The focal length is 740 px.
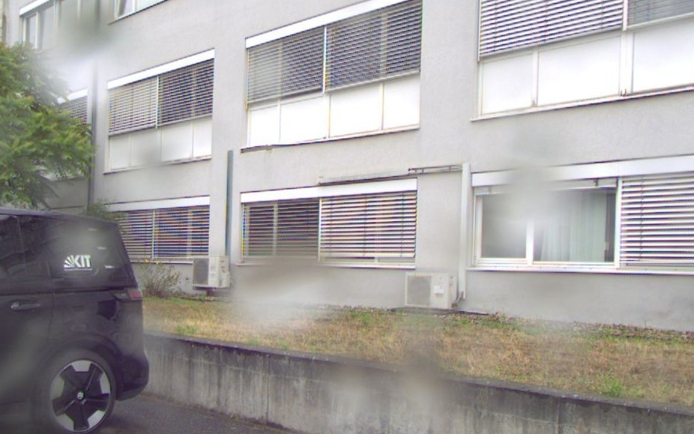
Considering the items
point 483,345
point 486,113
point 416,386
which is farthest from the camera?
point 486,113

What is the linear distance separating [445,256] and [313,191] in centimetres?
314

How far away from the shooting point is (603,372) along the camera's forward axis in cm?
564

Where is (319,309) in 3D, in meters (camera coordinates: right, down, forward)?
(-0.43, 1.33, 11.00)

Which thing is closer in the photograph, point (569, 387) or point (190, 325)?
point (569, 387)

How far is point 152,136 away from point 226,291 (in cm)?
452

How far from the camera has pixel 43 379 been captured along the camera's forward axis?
18.4 ft

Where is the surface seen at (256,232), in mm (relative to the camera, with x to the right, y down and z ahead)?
(-1834, 307, 14811)

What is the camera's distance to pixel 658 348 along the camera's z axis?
7.46 m

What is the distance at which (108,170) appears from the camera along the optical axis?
18.2 m

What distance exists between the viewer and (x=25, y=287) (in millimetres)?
5615

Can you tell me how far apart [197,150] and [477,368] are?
37.8 ft

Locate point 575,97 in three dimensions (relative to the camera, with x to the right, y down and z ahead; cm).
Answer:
(309, -158, 1102)

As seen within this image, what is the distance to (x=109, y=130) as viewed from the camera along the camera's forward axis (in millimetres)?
18627

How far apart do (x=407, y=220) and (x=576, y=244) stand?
2677mm

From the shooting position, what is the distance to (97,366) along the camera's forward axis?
6053 mm

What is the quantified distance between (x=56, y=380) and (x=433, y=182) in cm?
765

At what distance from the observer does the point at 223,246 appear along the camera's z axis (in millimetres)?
15149

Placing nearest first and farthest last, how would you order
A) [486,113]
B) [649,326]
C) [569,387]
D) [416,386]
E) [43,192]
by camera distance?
[569,387], [416,386], [649,326], [486,113], [43,192]

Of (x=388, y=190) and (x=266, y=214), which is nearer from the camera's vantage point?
(x=388, y=190)

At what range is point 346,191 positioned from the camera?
525 inches

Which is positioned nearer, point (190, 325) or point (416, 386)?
point (416, 386)

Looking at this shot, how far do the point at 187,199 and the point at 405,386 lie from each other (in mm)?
11221
